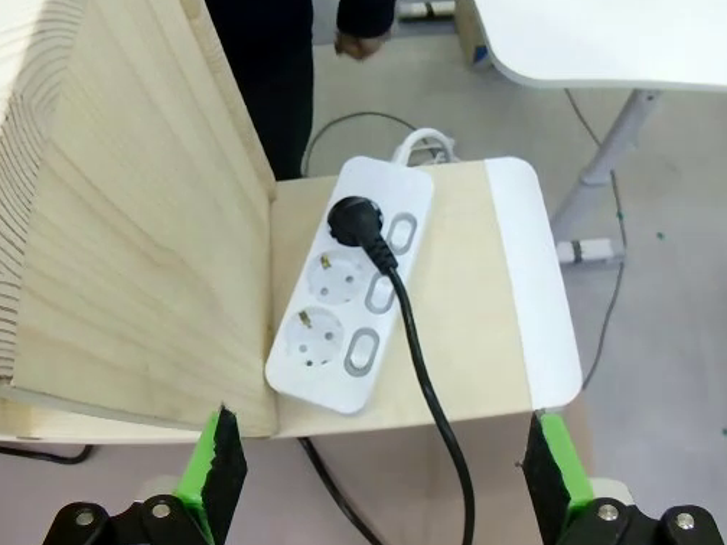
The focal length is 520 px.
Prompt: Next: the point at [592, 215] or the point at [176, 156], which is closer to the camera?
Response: point at [176, 156]

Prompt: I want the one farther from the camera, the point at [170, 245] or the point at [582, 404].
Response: point at [582, 404]

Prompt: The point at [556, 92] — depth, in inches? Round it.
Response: 61

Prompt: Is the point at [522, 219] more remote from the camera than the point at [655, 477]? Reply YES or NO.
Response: NO

